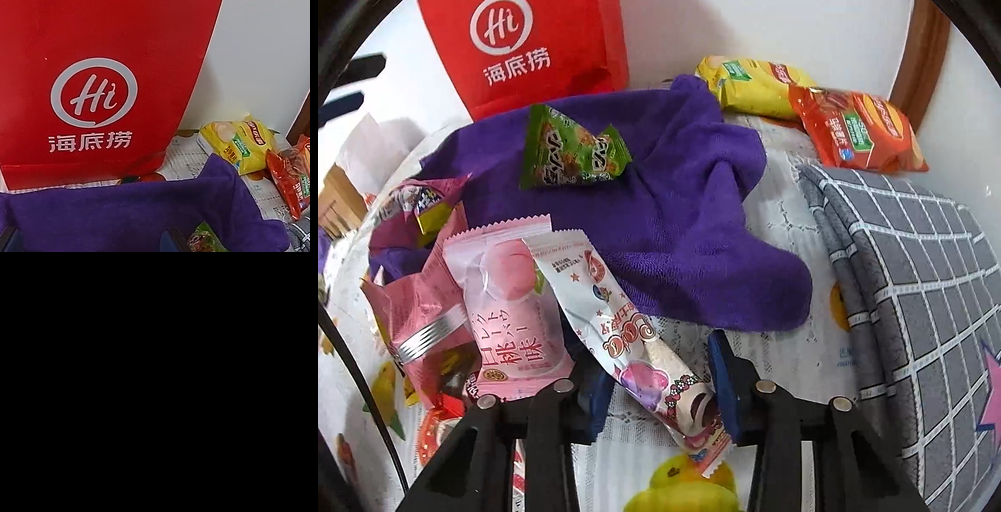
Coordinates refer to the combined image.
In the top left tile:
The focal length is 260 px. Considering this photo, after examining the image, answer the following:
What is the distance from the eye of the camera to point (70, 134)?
0.27 m

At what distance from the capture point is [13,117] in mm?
226

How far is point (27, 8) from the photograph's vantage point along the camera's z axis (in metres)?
0.16

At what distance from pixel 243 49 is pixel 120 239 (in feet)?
1.25

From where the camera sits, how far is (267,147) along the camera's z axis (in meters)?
0.46

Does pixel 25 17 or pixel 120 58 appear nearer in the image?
pixel 25 17

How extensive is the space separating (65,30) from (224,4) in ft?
0.94

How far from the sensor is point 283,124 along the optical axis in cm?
64.1

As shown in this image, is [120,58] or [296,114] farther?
[296,114]

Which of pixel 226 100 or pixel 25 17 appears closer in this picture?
pixel 25 17

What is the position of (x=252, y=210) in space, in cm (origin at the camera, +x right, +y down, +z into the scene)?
(14.2, 11.0, 32.9)

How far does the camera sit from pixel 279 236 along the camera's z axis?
29.4 centimetres

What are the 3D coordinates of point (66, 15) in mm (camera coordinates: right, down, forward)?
(-64, -89, 180)

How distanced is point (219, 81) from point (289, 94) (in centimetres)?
23.7

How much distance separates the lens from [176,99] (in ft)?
0.95

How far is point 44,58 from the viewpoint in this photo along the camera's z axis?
197 mm

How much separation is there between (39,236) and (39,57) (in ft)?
0.64
